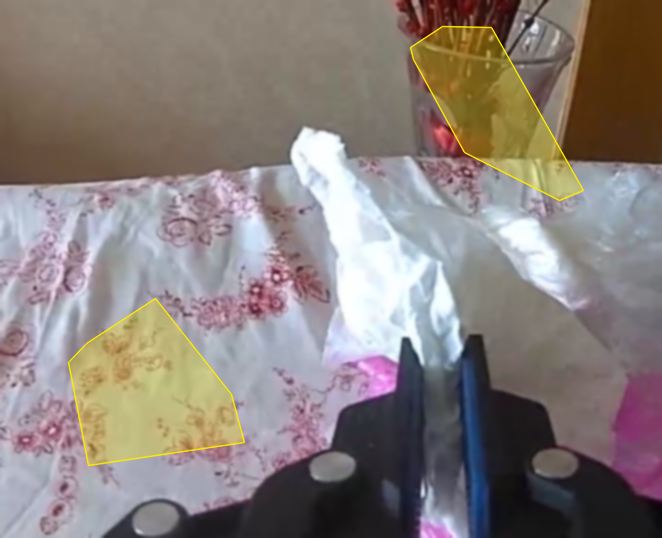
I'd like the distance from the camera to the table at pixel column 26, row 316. 9.3 inches
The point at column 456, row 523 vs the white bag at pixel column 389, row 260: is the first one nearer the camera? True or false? true
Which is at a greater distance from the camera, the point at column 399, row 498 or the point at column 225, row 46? the point at column 225, row 46
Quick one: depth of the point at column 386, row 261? 5.2 inches
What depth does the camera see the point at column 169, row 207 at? 10.8 inches
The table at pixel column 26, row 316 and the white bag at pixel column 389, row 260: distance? 7.4 inches
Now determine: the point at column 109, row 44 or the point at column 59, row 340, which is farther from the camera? the point at column 109, row 44
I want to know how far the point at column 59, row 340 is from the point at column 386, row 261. 6.5 inches
